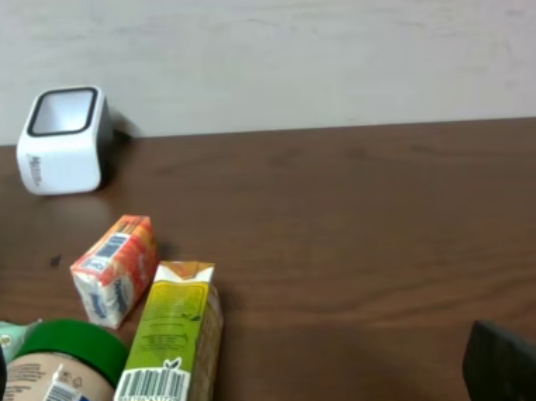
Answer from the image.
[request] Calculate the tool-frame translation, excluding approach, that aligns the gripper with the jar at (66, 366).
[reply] left by 7.9 cm, then down by 9.6 cm
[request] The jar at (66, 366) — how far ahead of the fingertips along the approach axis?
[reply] 9.7 cm
